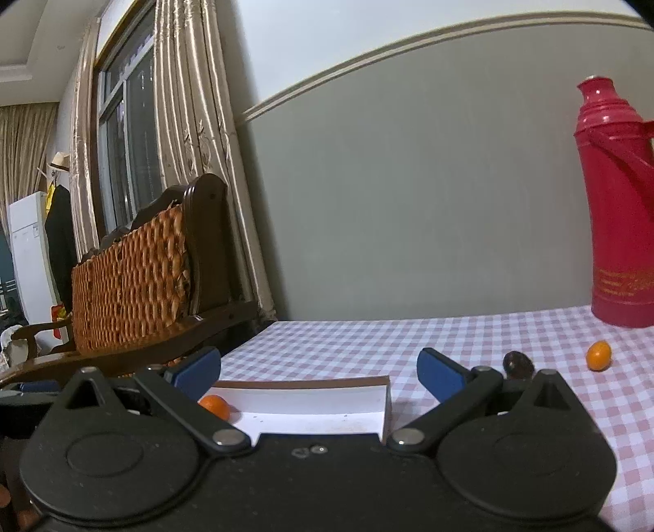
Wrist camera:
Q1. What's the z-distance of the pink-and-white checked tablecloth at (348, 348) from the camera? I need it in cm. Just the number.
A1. 48.8

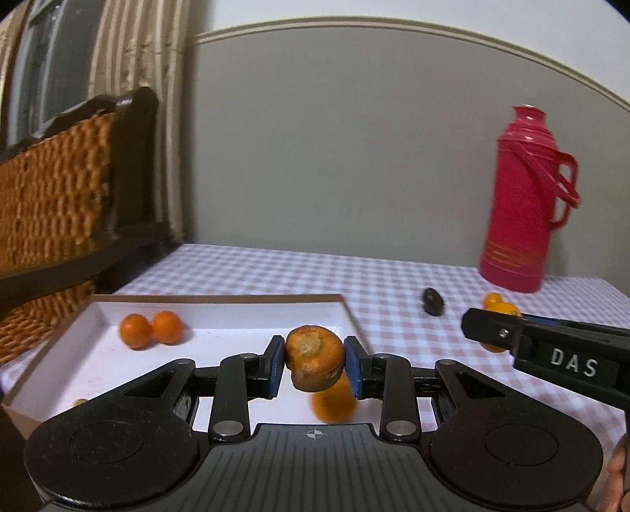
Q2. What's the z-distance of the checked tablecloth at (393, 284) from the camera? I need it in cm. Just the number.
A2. 49.2

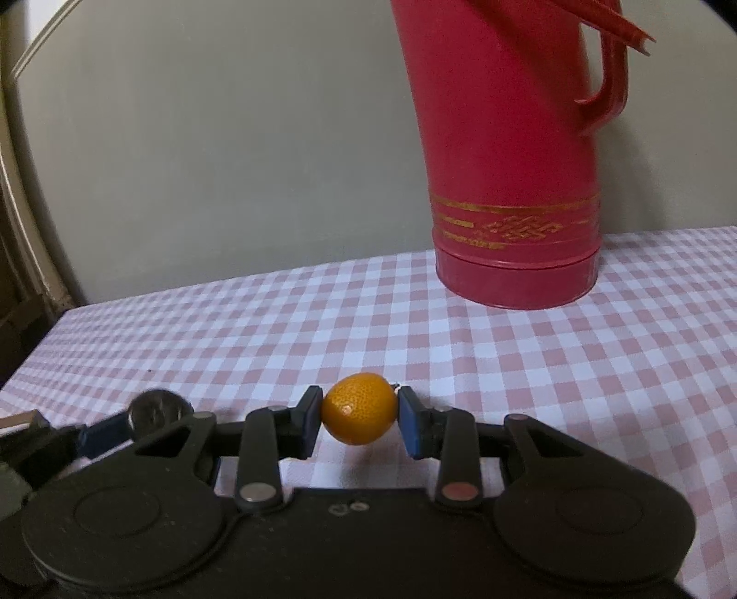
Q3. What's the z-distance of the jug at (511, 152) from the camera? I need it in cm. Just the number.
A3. 17.9

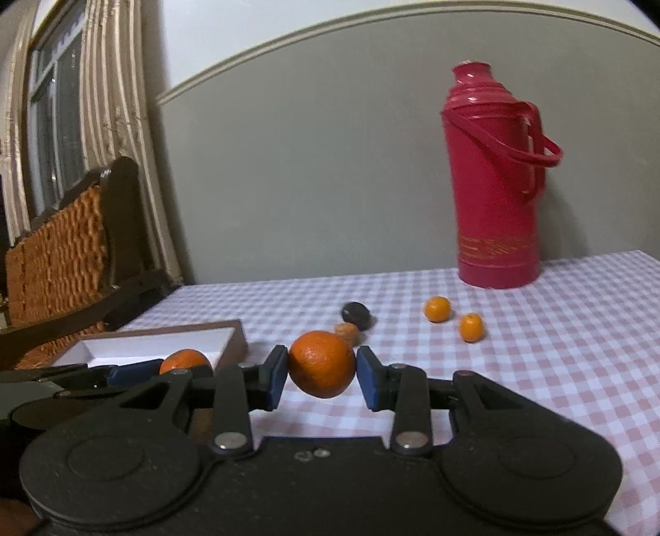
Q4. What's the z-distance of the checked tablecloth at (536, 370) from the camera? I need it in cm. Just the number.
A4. 23.3

